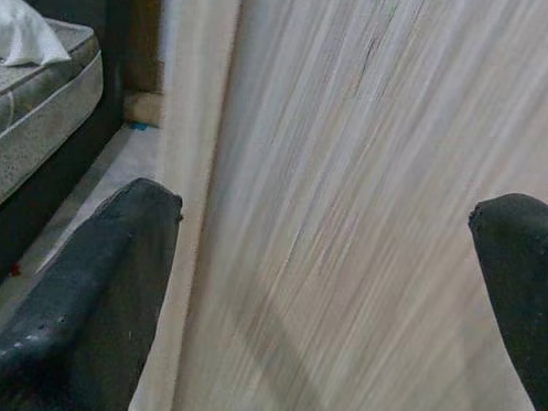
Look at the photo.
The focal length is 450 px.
| depth of the spot at 404,17 (cm) | 10.2 |
| depth of the pale wood wardrobe panel at 398,147 (cm) | 12.0 |
| depth of the spot at 363,331 (cm) | 16.6 |
| depth of the spot at 515,152 (cm) | 11.7 |
| depth of the spot at 187,366 (cm) | 19.1 |
| depth of the spot at 227,127 (cm) | 12.0 |
| distance from camera to the spot at 506,14 (cm) | 10.0 |
| depth reading for the spot at 165,406 (cm) | 20.8 |
